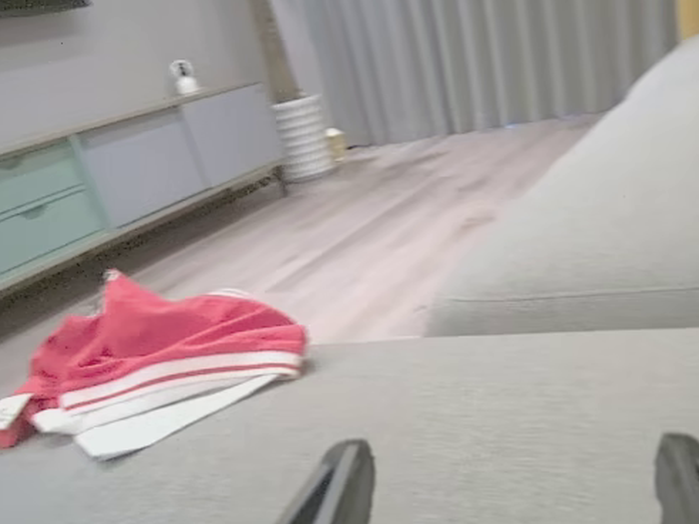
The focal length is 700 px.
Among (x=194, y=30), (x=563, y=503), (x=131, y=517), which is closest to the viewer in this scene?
(x=563, y=503)

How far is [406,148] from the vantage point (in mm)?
3932

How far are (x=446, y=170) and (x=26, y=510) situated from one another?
2.827m

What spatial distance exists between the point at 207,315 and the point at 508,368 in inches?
8.80

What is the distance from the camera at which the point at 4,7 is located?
277.3cm

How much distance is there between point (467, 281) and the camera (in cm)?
67.9

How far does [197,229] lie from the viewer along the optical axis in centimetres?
319.7

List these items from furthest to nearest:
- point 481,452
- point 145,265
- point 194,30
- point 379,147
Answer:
point 379,147, point 194,30, point 145,265, point 481,452

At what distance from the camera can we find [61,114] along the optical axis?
9.771ft

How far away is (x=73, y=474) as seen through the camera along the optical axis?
0.436 m

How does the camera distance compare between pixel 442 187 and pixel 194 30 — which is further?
pixel 194 30

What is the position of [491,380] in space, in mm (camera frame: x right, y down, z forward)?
(78, 65, 384)

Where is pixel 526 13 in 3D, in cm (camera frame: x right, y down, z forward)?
(88.1, -122.5, 366.2)

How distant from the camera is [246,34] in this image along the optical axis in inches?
152.92

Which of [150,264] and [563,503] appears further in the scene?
[150,264]

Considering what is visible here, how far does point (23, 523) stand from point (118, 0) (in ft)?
10.383

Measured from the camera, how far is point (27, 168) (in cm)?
243.7

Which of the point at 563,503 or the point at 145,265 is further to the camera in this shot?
the point at 145,265

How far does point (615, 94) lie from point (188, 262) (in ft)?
7.356

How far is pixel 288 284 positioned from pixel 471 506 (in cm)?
183.6

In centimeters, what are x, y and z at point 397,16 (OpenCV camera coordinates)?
(27.6, -126.8, 401.6)

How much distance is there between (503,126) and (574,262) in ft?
11.197

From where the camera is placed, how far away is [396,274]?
6.282ft
